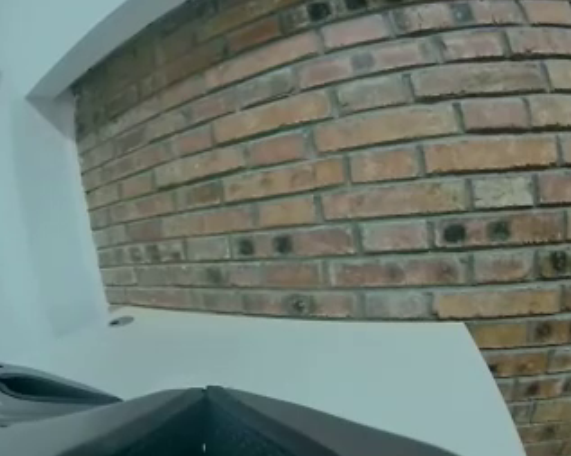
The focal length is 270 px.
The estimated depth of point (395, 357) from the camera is 36.3cm.
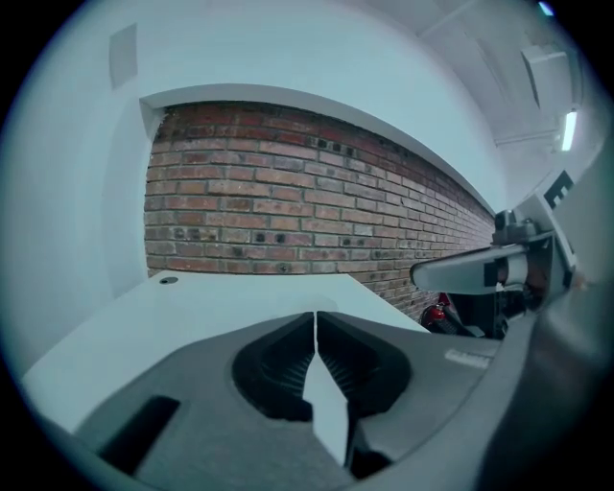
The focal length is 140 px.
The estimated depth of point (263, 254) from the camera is 53.9cm.
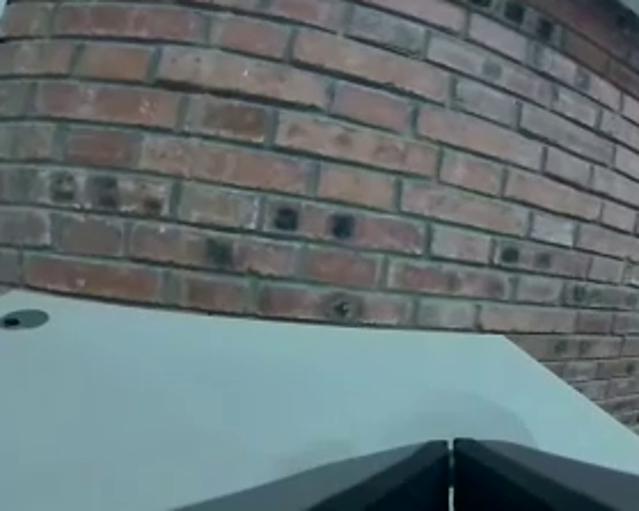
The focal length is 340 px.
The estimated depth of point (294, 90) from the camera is 46.2cm.
